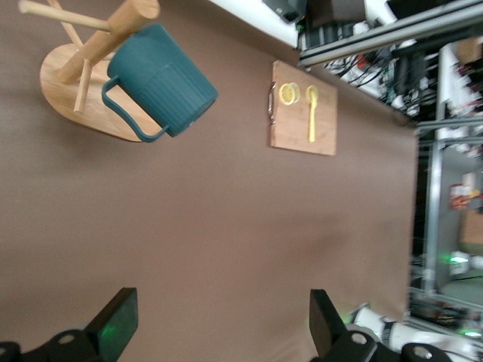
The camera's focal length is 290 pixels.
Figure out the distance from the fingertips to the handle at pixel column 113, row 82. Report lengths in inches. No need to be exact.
10 in
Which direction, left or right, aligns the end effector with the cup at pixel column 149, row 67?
left
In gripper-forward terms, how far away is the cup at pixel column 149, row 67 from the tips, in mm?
146 mm
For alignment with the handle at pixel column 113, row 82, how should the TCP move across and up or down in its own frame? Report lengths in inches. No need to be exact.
left by 5 in / up by 6 in
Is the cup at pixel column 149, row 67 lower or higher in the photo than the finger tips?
higher
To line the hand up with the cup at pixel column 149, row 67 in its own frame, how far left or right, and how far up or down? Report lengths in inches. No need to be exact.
left by 3 in / up by 7 in
